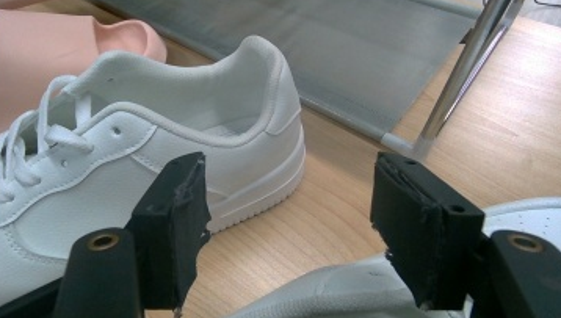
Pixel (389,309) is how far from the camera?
14 cm

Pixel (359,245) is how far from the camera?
23 cm

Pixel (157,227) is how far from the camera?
7 cm

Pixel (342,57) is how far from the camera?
36 cm

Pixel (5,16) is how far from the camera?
25 cm

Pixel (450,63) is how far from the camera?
35 cm

